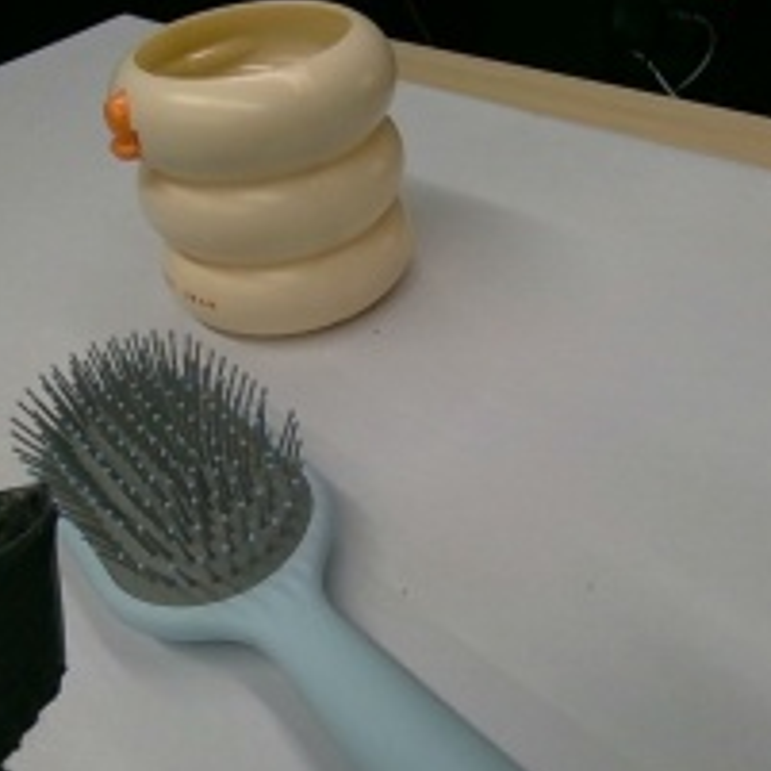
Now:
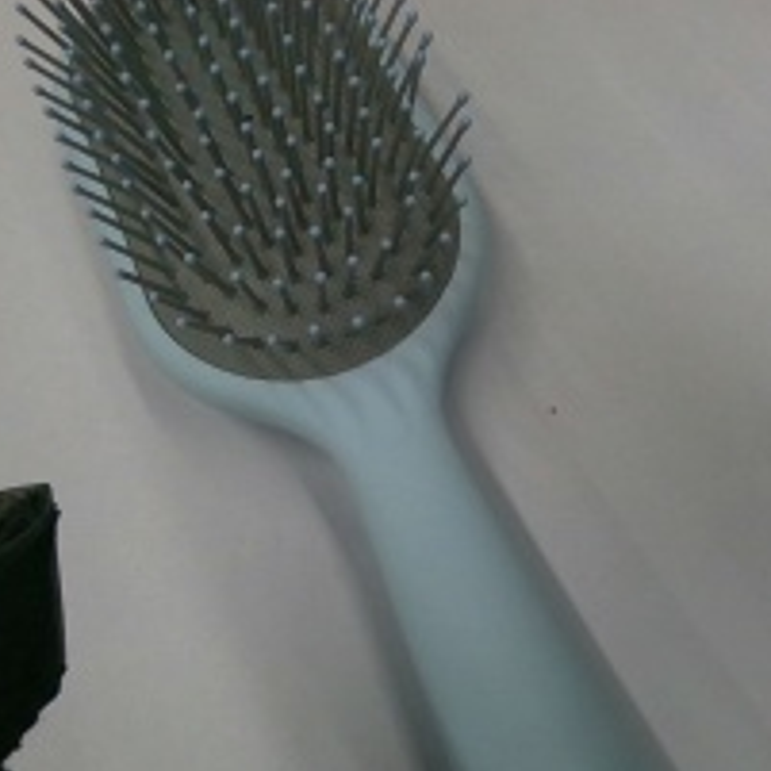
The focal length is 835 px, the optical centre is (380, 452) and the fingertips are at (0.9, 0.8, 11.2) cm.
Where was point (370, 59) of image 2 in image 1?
[232, 405]
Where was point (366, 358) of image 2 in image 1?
[265, 575]
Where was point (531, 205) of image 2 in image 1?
[359, 481]
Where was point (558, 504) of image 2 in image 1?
[422, 645]
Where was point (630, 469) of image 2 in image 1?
[466, 611]
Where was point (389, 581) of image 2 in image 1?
[319, 709]
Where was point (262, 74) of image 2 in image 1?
[168, 425]
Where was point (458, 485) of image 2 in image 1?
[345, 637]
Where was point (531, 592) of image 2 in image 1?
[418, 692]
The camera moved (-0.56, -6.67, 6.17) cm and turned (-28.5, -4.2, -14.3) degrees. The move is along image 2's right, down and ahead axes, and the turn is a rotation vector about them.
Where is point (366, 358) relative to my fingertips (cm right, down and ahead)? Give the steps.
Match in image 1: (265, 575)
Lens distortion: small
Without the rotation = (265, 575) rotated by (28.5, 4.2, 14.3) degrees = (349, 124)
Parallax in y = 124 - 358 = -234 px
Pixels from centre = 124 - 452 = -328 px
Depth = (focal length * move down - pixels from centre * move ahead) / parallax = (835 * (-6.67) - (-328) * 6.17) / (-234) = (-5569.45 - (-2023.76)) / (-234) = -3545.69 / (-234) = 15.2 cm
Right of the camera = (x - centre x) * depth / focal length = (366 - 380) * 15.2 / 835 = -0.3 cm
Down from the camera = (y - centre y) * depth / focal length = (358 - 452) * 15.2 / 835 = -1.7 cm
Offset = (right, down, depth) - fingertips = (-0.3, -1.7, 15.2) - (0.9, 0.8, 11.2) = (-1.2, -2.5, 4.0) cm
Between the fingers? no
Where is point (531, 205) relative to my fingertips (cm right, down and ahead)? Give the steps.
Match in image 1: (359, 481)
Lens distortion: small
Without the rotation = (359, 481) rotated by (28.5, 4.2, 14.3) degrees = (472, 41)
Parallax in y = 41 - 205 = -164 px
Pixels from centre = 41 - 452 = -411 px
Depth = (focal length * move down - pixels from centre * move ahead) / parallax = (835 * (-6.67) - (-411) * 6.17) / (-164) = (-5569.45 - (-2535.87)) / (-164) = -3033.58 / (-164) = 18.5 cm
Right of the camera = (x - centre x) * depth / focal length = (531 - 380) * 18.5 / 835 = 3.3 cm
Down from the camera = (y - centre y) * depth / focal length = (205 - 452) * 18.5 / 835 = -5.5 cm
Offset = (right, down, depth) - fingertips = (3.3, -5.5, 18.5) - (0.9, 0.8, 11.2) = (2.4, -6.3, 7.3) cm
Between the fingers? no
